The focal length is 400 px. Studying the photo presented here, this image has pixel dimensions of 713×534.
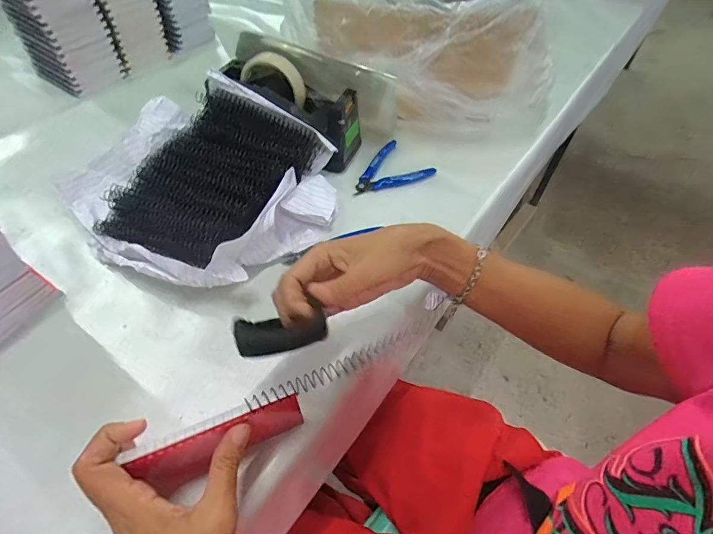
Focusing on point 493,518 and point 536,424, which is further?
point 536,424

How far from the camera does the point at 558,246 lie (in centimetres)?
142.4

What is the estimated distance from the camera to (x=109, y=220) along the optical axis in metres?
0.458

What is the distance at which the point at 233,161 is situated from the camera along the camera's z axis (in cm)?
48.6

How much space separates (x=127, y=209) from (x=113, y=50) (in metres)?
0.368

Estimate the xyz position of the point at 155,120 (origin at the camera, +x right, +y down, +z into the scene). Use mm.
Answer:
(-262, -191, 529)

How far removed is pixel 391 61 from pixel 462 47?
8.7cm

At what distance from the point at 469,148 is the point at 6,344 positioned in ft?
1.981

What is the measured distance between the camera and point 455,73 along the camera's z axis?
0.513 metres

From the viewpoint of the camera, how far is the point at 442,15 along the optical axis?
1.539ft

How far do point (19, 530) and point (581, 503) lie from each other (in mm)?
404

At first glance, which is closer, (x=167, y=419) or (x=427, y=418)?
(x=167, y=419)

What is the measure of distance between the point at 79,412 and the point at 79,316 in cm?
10.3

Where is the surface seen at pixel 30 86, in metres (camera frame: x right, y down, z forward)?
(-0.573, -0.318, 0.711)

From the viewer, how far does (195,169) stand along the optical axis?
48.1 centimetres

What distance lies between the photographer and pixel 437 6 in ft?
1.555

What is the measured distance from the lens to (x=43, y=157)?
0.557 metres

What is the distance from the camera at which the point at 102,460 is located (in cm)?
24.9

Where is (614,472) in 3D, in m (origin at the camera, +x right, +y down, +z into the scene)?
(0.165, 0.131, 0.258)

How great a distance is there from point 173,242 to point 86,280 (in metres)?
0.110

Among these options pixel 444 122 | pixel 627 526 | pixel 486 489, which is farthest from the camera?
pixel 444 122

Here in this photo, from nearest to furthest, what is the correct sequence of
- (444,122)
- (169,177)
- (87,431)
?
(87,431) < (169,177) < (444,122)

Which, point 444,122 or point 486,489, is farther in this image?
point 444,122
